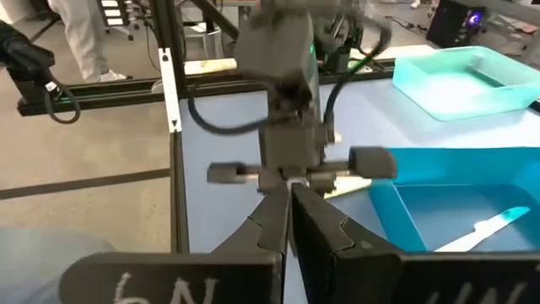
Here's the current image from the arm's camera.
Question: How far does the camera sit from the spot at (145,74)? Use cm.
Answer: Around 241.0 cm

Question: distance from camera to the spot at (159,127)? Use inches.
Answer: Around 72.9 in

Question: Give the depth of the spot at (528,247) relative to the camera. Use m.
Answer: Around 0.331 m

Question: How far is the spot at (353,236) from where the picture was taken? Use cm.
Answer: Around 6.6 cm

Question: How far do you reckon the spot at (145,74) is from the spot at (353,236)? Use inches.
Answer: Around 105.4 in

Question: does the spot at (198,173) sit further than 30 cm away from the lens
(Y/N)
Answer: Y

